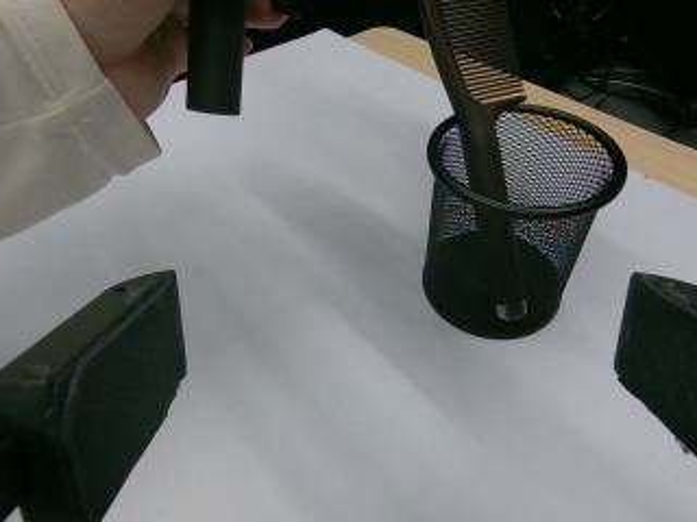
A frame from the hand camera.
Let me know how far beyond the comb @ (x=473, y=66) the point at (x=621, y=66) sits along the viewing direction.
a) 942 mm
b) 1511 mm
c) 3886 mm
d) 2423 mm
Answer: b
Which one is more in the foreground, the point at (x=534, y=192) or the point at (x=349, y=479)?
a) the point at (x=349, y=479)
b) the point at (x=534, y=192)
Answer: a
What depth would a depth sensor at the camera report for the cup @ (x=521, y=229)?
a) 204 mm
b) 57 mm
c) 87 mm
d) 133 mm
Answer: a
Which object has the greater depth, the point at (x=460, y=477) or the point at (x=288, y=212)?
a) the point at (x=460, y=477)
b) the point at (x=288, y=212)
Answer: b
